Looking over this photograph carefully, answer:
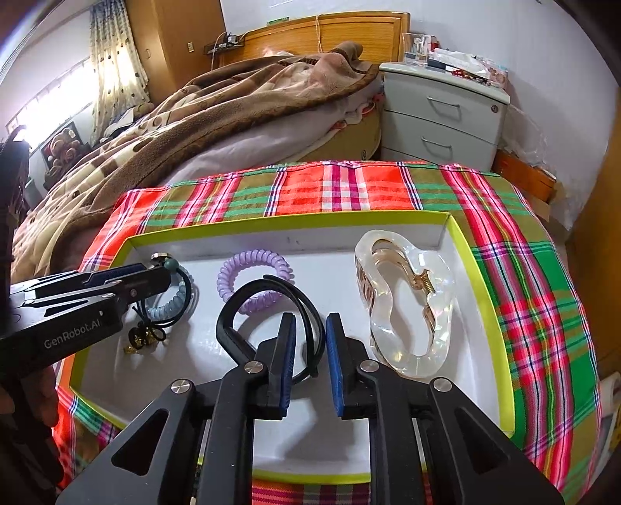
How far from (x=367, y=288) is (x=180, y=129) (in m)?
0.496

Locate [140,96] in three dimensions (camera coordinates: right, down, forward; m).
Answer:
(-1.617, -1.582, 1.445)

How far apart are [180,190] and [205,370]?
23.0 centimetres

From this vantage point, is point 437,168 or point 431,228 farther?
point 437,168

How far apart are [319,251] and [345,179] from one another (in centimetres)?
9.4

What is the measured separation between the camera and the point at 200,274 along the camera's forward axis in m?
0.179

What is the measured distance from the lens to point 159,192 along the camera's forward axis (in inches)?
10.79

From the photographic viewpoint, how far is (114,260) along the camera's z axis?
6.41 inches

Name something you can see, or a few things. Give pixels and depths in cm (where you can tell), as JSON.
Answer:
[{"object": "plaid cloth", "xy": [543, 311]}, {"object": "black band", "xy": [268, 307]}, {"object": "brown blanket", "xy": [233, 105], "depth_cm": 44.1}, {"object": "box", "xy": [295, 218], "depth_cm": 16.3}, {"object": "purple coil tie", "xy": [252, 268]}, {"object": "grey nightstand", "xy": [443, 113], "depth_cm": 52.3}]

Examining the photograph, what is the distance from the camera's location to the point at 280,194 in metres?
0.225

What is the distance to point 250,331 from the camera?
14.5 centimetres

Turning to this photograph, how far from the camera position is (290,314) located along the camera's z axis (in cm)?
11.7

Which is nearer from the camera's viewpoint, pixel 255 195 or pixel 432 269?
pixel 432 269

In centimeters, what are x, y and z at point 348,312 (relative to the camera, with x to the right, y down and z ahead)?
(2.5, 3.2, 14.7)

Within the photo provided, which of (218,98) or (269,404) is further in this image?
(218,98)

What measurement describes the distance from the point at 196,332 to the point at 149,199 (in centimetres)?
22.6

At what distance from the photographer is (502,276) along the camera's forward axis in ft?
0.479

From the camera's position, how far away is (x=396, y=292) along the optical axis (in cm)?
15.1
